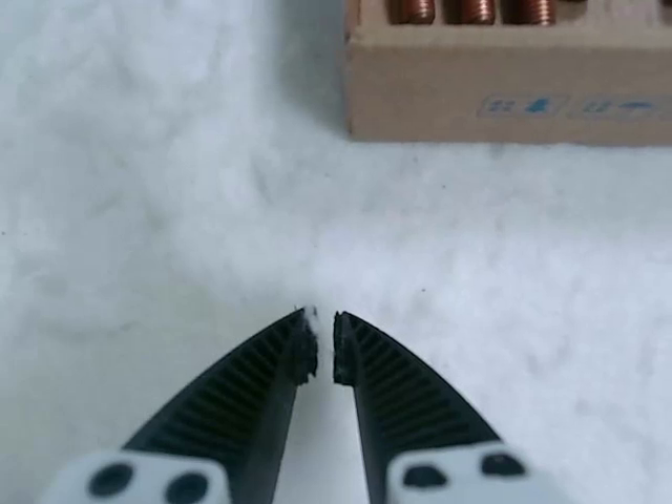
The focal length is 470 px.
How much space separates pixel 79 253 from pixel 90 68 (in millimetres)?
70

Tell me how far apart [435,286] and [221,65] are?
0.388 ft

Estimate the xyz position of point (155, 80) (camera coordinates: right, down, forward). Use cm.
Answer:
(-7.2, -6.5, 18.0)

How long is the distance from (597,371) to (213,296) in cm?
13.6

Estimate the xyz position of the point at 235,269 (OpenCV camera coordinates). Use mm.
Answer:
(-40, 6, 173)

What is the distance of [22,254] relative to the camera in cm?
16.7

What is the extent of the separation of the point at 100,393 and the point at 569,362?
0.163 metres

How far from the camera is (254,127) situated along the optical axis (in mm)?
179

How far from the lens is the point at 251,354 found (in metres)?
0.116

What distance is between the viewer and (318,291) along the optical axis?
170 mm

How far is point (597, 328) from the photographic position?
163 mm

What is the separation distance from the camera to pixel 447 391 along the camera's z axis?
0.327 feet

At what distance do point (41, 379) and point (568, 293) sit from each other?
183 mm

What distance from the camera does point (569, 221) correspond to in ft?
0.554

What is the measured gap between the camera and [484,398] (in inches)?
6.37

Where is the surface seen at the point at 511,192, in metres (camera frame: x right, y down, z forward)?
(0.060, -0.022, 0.172)

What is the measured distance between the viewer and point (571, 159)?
0.566ft

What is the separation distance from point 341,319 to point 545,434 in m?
0.083
